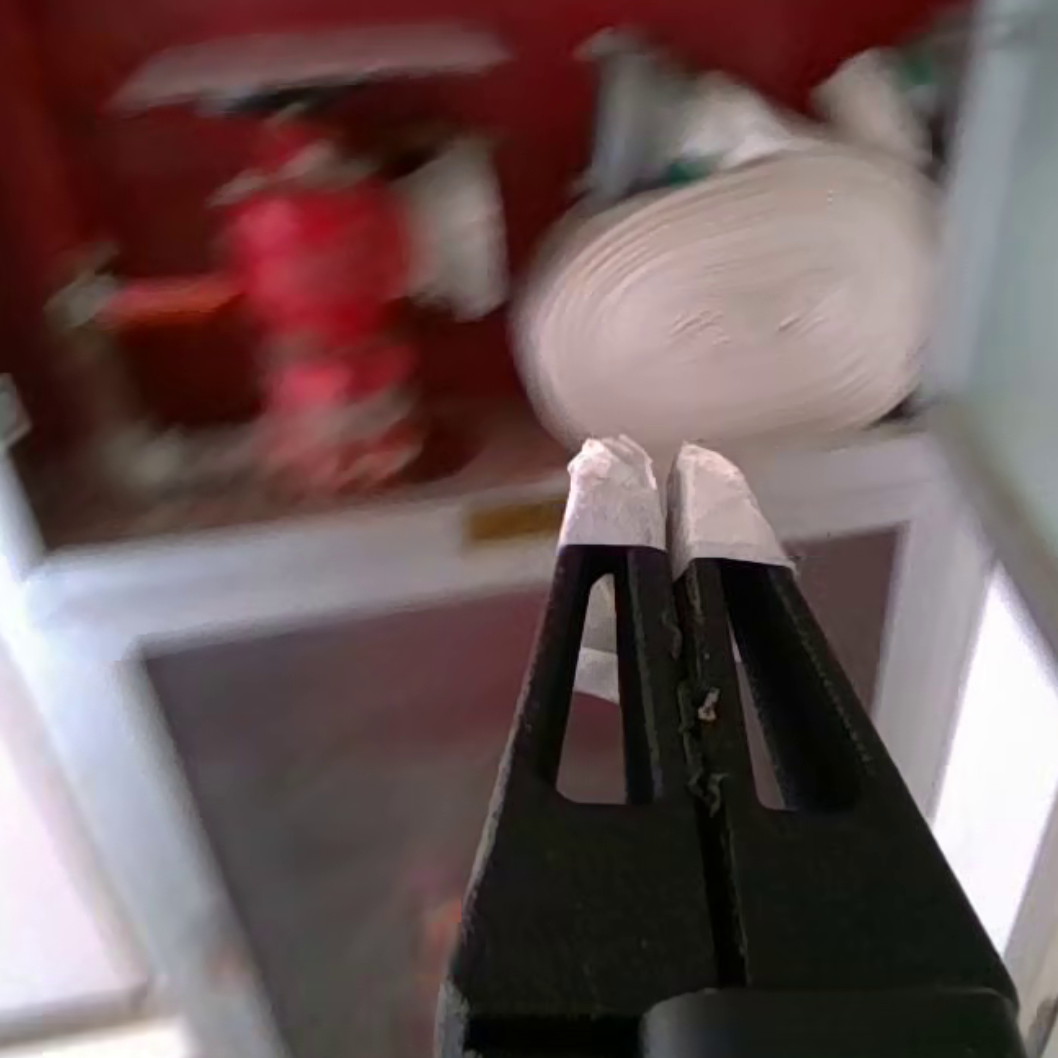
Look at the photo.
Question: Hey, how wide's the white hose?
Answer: Roughly 179 mm

